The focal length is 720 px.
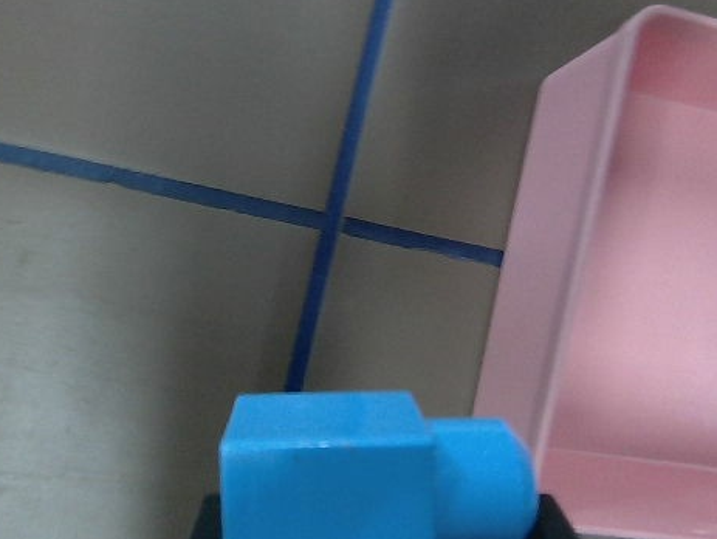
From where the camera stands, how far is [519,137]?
41.1 centimetres

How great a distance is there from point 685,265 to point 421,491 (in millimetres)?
359

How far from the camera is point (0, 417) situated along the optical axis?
14.55 inches

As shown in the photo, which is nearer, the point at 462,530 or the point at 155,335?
the point at 462,530

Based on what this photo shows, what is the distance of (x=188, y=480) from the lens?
0.392 metres

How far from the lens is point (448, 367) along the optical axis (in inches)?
16.30

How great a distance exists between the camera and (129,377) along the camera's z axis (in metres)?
0.381

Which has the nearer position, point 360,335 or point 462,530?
point 462,530

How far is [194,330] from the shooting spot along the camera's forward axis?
386 millimetres

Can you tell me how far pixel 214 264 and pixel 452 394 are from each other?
0.155m

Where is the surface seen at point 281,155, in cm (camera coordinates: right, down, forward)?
(-4.2, -6.2, 38.7)

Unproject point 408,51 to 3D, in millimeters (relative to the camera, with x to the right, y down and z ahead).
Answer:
(27, -120, 395)

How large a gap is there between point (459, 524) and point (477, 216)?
0.941 ft

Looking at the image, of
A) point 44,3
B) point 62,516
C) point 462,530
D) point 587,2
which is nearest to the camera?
point 462,530

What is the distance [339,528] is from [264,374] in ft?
0.891

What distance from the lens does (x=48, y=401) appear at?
1.226 feet

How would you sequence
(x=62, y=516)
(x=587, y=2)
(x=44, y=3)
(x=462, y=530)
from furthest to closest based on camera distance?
(x=587, y=2)
(x=62, y=516)
(x=44, y=3)
(x=462, y=530)

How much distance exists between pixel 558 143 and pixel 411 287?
0.110 m

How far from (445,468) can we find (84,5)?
0.322 meters

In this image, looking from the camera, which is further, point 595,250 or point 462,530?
point 595,250

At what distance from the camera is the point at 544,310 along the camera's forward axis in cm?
35.1

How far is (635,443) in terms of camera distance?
1.450ft

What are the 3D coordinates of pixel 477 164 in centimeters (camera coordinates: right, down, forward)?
(6.7, -5.9, 40.7)
